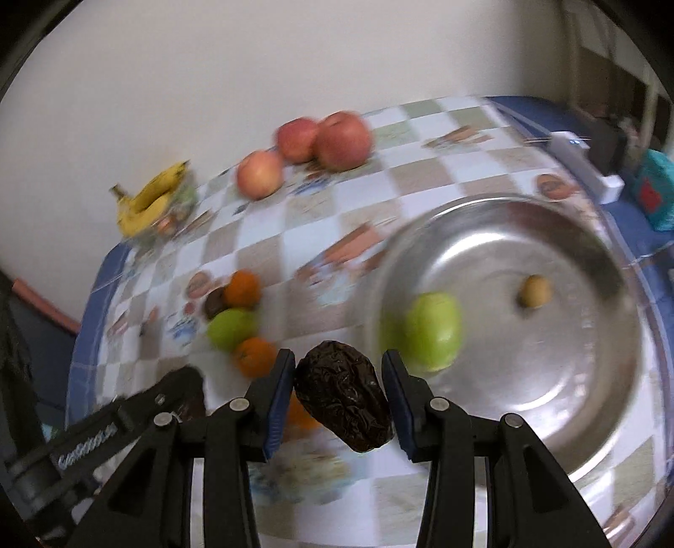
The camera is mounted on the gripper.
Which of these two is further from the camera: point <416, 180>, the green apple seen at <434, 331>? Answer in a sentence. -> Of point <416, 180> and the green apple seen at <434, 331>, the more distant from the viewpoint is point <416, 180>.
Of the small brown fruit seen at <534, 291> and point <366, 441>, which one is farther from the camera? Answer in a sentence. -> Comparing the small brown fruit seen at <534, 291> and point <366, 441>, the more distant object is the small brown fruit seen at <534, 291>.
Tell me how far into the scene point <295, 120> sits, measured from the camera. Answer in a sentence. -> In this image, the depth of point <295, 120> is roughly 32.0 centimeters.
